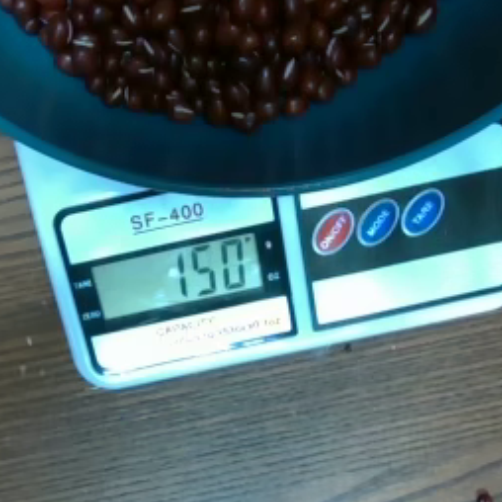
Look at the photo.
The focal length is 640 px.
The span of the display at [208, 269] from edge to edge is 0.018 m.
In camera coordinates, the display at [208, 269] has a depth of 0.205 m.
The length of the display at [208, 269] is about 0.052 m.
